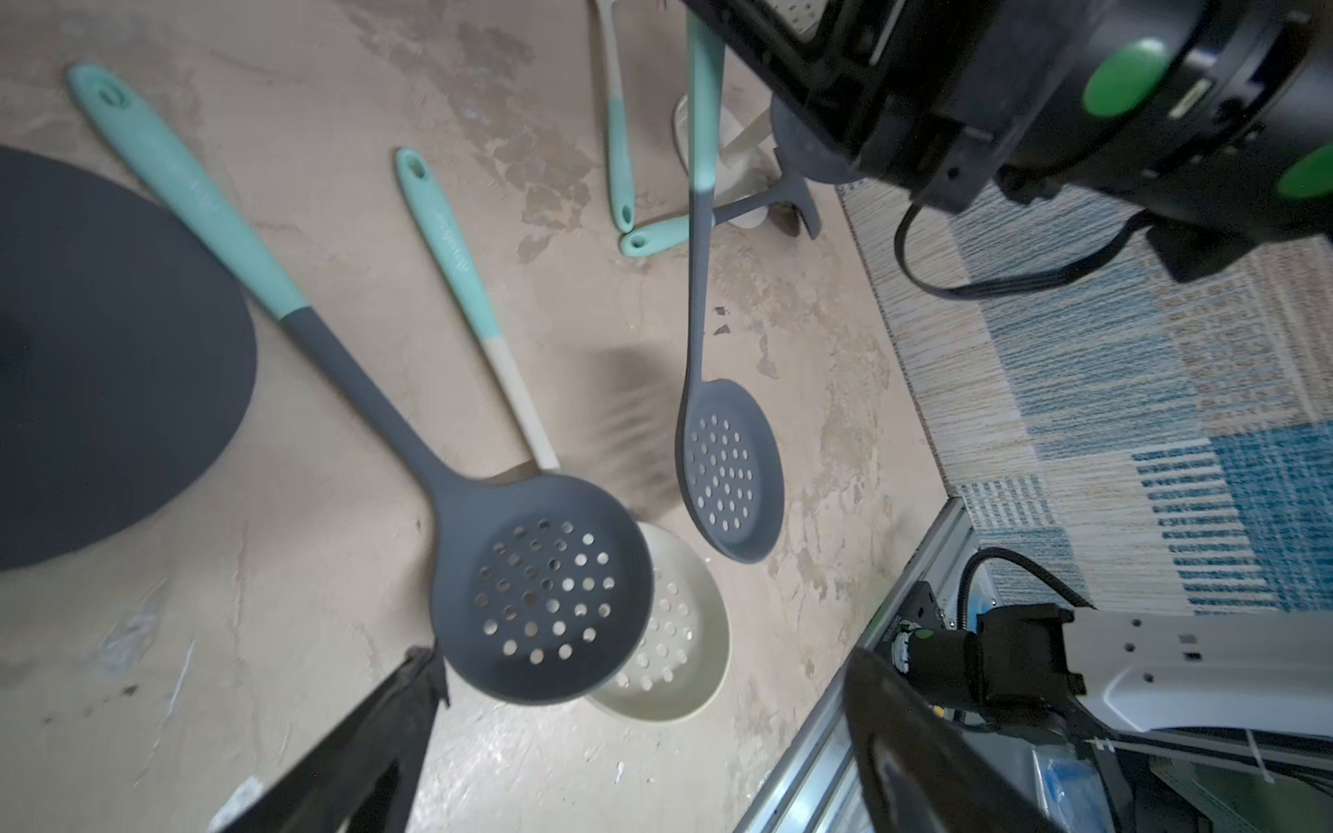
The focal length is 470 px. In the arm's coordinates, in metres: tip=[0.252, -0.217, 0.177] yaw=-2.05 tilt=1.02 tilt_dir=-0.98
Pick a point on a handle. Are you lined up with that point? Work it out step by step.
Handle: pixel (146, 143)
Spot straight below the gripper: (440, 633)
Gap right in the image ≈ -0.136 m
Gap up in the image ≈ 0.167 m
Image right, in the arm's axes = (cos(yaw), sin(yaw)) = (cos(-2.05), sin(-2.05)) = (-0.461, -0.887)
Image up, in the arm's axes = (-sin(yaw), cos(yaw)) = (0.887, -0.461)
Move = gap right × image right + gap up × image up = -0.136 × (-0.461, -0.887) + 0.167 × (0.887, -0.461) = (0.211, 0.044) m
New position = tip + move = (0.252, -0.217) + (0.211, 0.044) = (0.463, -0.173) m
Length of the move = √(0.211² + 0.044²) = 0.216 m
Lined up (within 0.02 m)? 0.216 ≥ 0.02, so no
